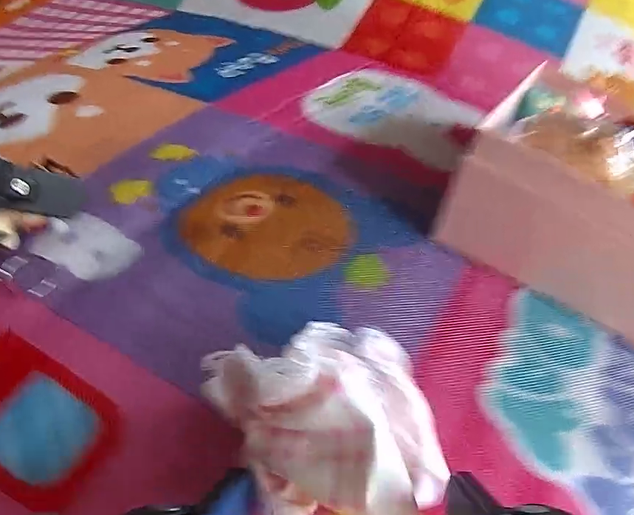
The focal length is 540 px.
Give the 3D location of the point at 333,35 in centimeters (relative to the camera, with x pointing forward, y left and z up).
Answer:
(52.0, -1.3, 22.3)

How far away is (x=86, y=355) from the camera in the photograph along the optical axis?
0.629 ft

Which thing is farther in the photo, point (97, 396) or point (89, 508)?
point (97, 396)

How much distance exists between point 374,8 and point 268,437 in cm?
50.0

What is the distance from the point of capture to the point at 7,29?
1.746ft

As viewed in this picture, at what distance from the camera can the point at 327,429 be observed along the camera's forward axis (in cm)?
12.7

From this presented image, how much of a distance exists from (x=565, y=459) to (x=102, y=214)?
0.236 m

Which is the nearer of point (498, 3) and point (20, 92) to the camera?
point (20, 92)

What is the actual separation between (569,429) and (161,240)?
0.197 m

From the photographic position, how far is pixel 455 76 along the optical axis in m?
0.490

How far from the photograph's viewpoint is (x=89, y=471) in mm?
156

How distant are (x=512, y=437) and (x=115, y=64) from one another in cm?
39.5

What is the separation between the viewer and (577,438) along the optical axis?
196 millimetres

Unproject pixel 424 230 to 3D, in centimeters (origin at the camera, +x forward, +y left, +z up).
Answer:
(28.9, -5.7, 1.5)

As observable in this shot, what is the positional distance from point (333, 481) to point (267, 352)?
0.298 ft

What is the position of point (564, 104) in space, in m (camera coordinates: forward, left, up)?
(0.338, -0.164, 0.110)

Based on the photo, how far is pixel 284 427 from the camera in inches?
5.17

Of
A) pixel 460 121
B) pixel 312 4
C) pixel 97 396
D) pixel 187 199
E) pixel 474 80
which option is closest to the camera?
pixel 97 396

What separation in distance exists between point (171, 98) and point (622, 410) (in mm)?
335

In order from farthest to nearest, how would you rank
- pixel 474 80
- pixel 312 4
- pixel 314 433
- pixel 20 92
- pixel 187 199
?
1. pixel 312 4
2. pixel 474 80
3. pixel 20 92
4. pixel 187 199
5. pixel 314 433

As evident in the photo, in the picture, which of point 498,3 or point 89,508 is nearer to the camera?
point 89,508

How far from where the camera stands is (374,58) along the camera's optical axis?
503mm

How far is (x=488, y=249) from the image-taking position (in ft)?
0.870
